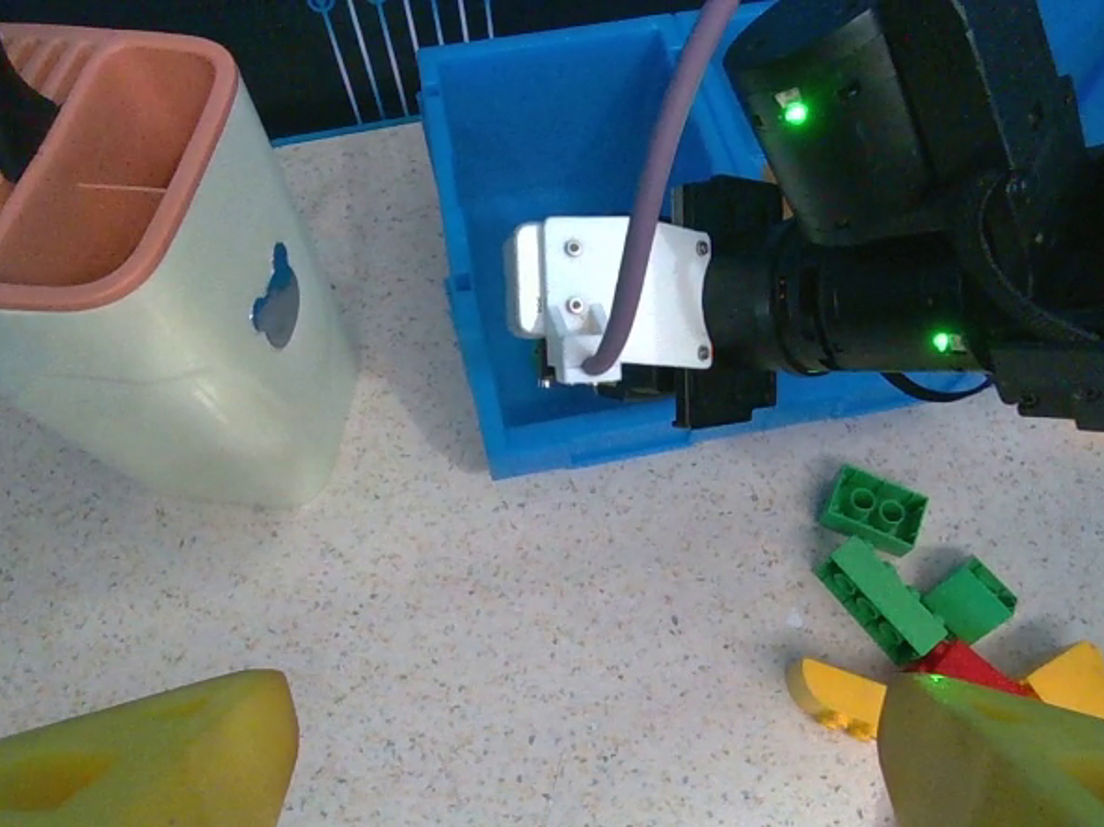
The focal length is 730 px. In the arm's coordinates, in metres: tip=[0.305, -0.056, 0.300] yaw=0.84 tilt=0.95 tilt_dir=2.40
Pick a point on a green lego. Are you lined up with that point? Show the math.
Green lego: pixel (868, 507)
Where the gripper would land if lowered straight down: (574, 788)
Error right in the image ~ 0.160 m
Error up in the image ~ 0.141 m
Image right, in the arm's axes = (cos(yaw), sin(yaw)) = (cos(0.84), sin(0.84)) = (0.667, 0.745)
Image up, in the arm's axes = (-sin(yaw), cos(yaw)) = (-0.745, 0.667)
Move = error right * image right + error up * image up = 0.160 * (0.667, 0.745) + 0.141 * (-0.745, 0.667) = (0.002, 0.213) m
New position = tip + move = (0.305, -0.056) + (0.002, 0.213) = (0.307, 0.157) m
Length of the move = sqrt(0.002**2 + 0.213**2) = 0.213 m
Lined up (within 0.02 m)? 0.213 >= 0.02, so no
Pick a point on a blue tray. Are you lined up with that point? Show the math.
Blue tray: pixel (538, 120)
Where the gripper would land if lowered straight down: (574, 788)
Error right in the image ~ -0.027 m
Error up in the image ~ 0.378 m
Image right, in the arm's axes = (cos(yaw), sin(yaw)) = (cos(0.84), sin(0.84)) = (0.667, 0.745)
Image up, in the arm's axes = (-sin(yaw), cos(yaw)) = (-0.745, 0.667)
Move = error right * image right + error up * image up = -0.027 * (0.667, 0.745) + 0.378 * (-0.745, 0.667) = (-0.300, 0.232) m
New position = tip + move = (0.305, -0.056) + (-0.300, 0.232) = (0.005, 0.176) m
Length of the move = sqrt((-0.300)**2 + 0.232**2) = 0.379 m
Lined up (within 0.02 m)? 0.379 >= 0.02, so no
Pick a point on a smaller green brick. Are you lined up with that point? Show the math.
Smaller green brick: pixel (972, 600)
Where the gripper would land if lowered straight down: (574, 788)
Error right in the image ~ 0.200 m
Error up in the image ~ 0.087 m
Image right, in the arm's axes = (cos(yaw), sin(yaw)) = (cos(0.84), sin(0.84)) = (0.667, 0.745)
Image up, in the arm's axes = (-sin(yaw), cos(yaw)) = (-0.745, 0.667)
Move = error right * image right + error up * image up = 0.200 * (0.667, 0.745) + 0.087 * (-0.745, 0.667) = (0.069, 0.207) m
New position = tip + move = (0.305, -0.056) + (0.069, 0.207) = (0.374, 0.151) m
Length of the move = sqrt(0.069**2 + 0.207**2) = 0.218 m
Lined up (within 0.02 m)? 0.218 >= 0.02, so no
